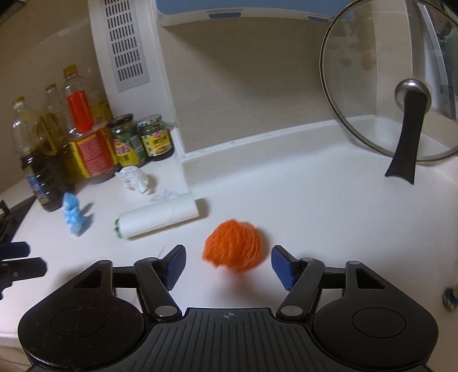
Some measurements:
(1) Grasp planning: width of the orange netting, in cm? No need to be exact. Tell me briefly.
Solution: About 6 cm across.
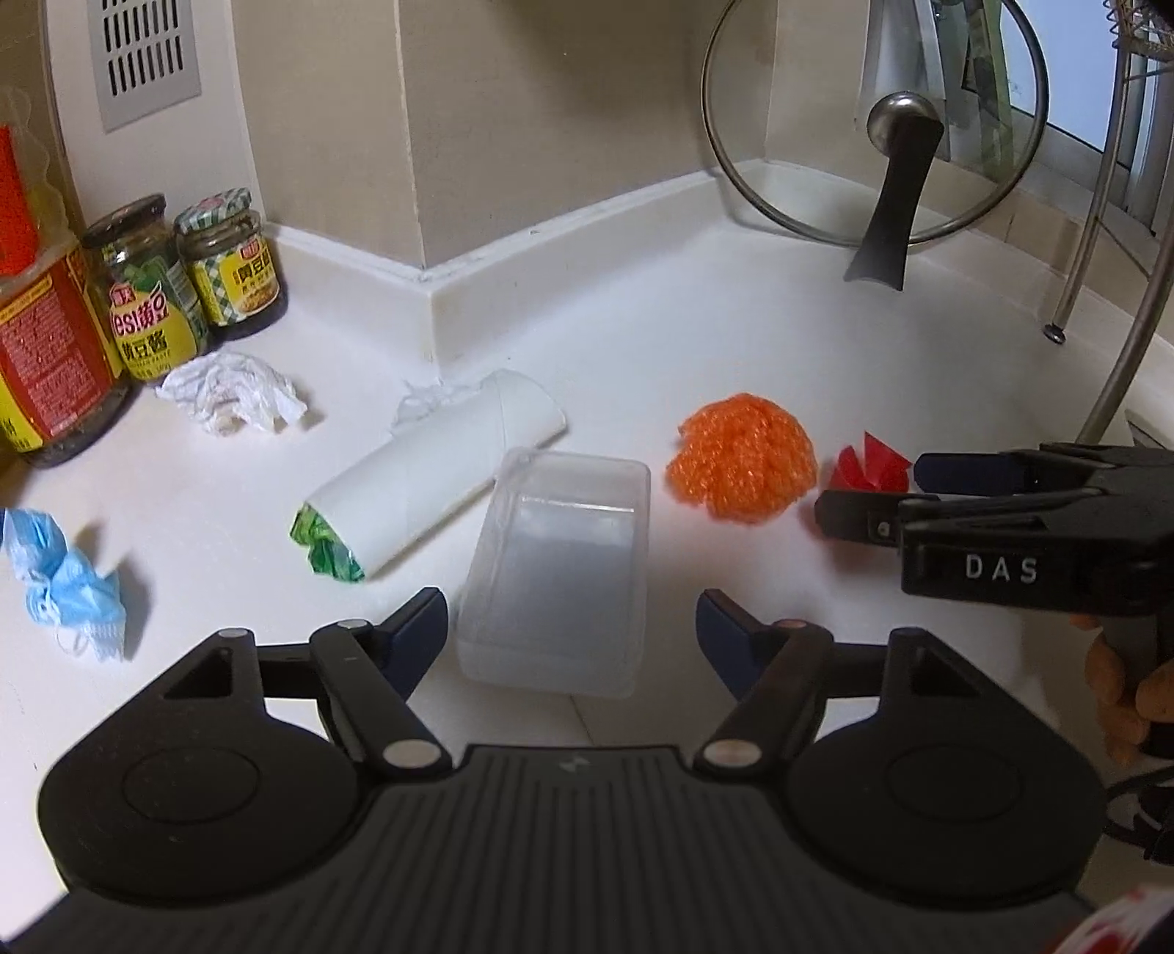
(2) Grasp planning: width of the white paper near (446, 459), in cm? No need to be exact. Tell me briefly.
Solution: About 4 cm across.
